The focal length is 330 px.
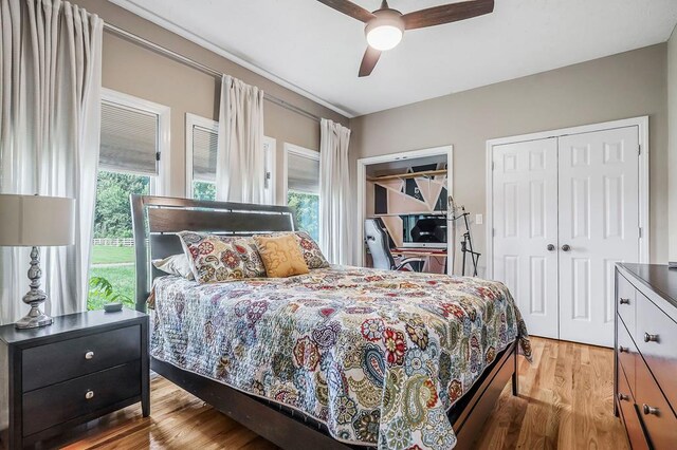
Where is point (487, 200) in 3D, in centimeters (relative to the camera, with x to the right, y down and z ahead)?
(176, -29, 394)

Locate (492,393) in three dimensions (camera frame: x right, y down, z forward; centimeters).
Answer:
(85, 93, 184)

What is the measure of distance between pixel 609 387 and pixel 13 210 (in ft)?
12.5

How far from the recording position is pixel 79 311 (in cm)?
217

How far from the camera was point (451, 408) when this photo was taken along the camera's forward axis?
4.50ft

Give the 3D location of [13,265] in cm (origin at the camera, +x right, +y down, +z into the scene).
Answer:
(-187, 23, 191)

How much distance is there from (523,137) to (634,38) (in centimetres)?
117

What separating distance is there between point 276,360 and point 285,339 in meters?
0.11

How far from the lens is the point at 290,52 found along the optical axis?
3.24 metres

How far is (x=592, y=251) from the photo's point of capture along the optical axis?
334cm

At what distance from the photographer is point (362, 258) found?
510 centimetres

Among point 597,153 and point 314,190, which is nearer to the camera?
point 597,153

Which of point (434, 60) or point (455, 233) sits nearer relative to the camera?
point (434, 60)

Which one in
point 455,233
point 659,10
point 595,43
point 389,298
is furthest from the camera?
point 455,233

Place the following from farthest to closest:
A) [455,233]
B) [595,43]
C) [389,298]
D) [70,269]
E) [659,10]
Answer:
1. [455,233]
2. [595,43]
3. [659,10]
4. [70,269]
5. [389,298]

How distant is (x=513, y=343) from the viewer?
7.31 ft

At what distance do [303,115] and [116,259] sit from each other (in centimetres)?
267

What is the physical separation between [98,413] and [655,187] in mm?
4614

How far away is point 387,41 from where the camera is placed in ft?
7.60

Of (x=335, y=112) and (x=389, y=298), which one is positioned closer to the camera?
(x=389, y=298)

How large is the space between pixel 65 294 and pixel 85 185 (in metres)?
0.73

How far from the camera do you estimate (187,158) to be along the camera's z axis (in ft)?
9.78

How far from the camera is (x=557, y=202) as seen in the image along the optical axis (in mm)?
3518
